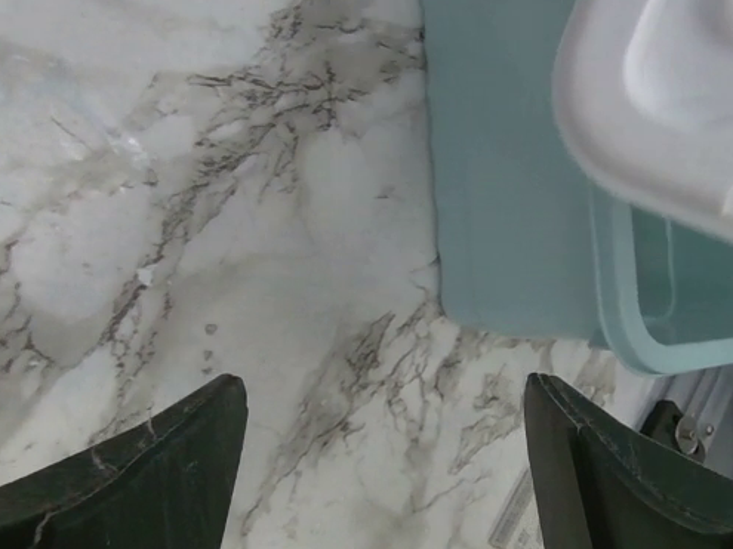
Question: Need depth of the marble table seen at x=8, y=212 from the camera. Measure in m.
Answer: The marble table seen at x=8, y=212 sits about 0.266 m away.

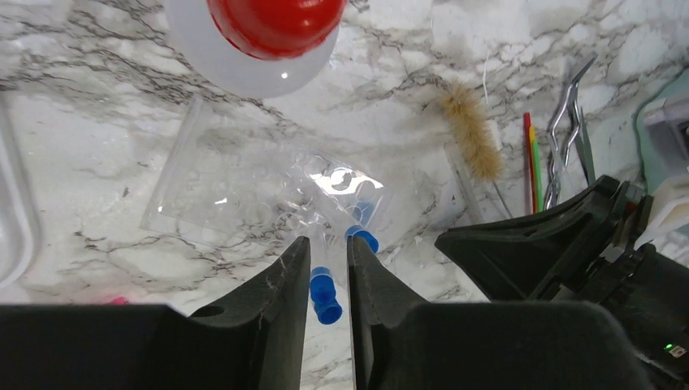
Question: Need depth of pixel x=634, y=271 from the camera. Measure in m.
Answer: Pixel x=634, y=271 sits about 0.182 m away.

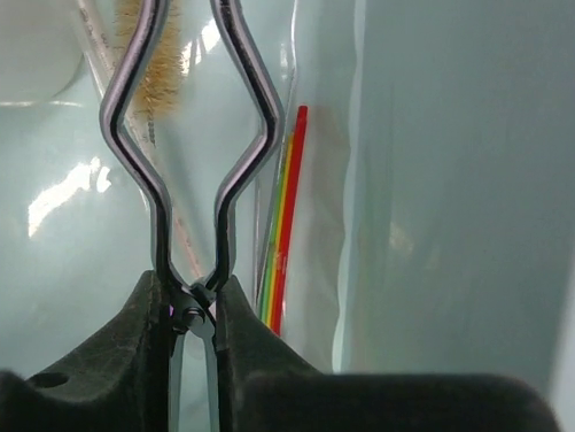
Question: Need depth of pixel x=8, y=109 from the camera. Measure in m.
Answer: Pixel x=8, y=109 sits about 0.197 m away.

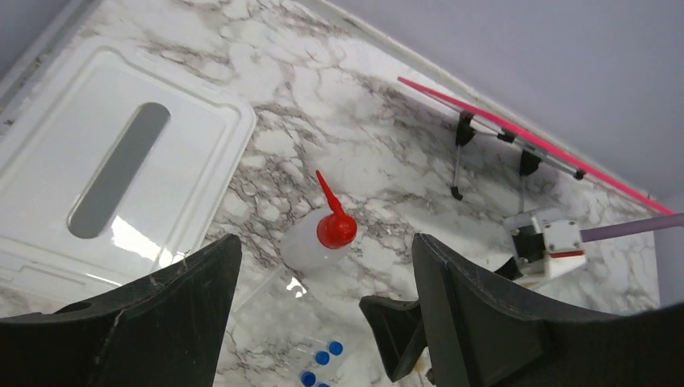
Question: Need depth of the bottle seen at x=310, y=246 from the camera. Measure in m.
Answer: The bottle seen at x=310, y=246 sits about 0.348 m away.

